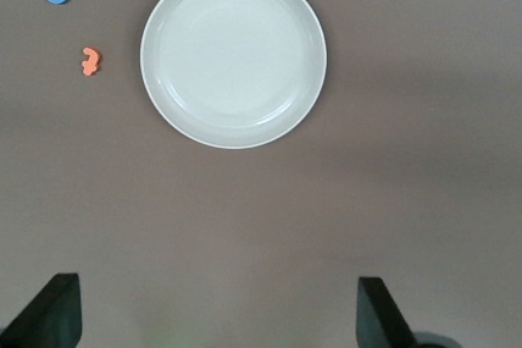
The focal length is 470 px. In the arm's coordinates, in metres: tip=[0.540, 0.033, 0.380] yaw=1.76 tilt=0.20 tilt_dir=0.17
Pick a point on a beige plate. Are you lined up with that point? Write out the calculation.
Beige plate: pixel (233, 56)
Going straight down, the gripper lands at: (241, 63)
Gap right in the image ≈ -0.009 m
Gap up in the image ≈ 0.008 m
Image right, in the arm's axes = (cos(yaw), sin(yaw)) = (cos(1.76), sin(1.76)) = (-0.188, 0.982)
Image up, in the arm's axes = (-sin(yaw), cos(yaw)) = (-0.982, -0.188)
Move = gap right × image right + gap up × image up = -0.009 × (-0.188, 0.982) + 0.008 × (-0.982, -0.188) = (-0.006, -0.010) m
Goal = tip + move = (0.540, 0.033) + (-0.006, -0.010) = (0.534, 0.023) m
Length of the move = √((-0.006)² + (-0.010)²) = 0.012 m
Lined up (within 0.02 m)? 0.012 < 0.02, so yes
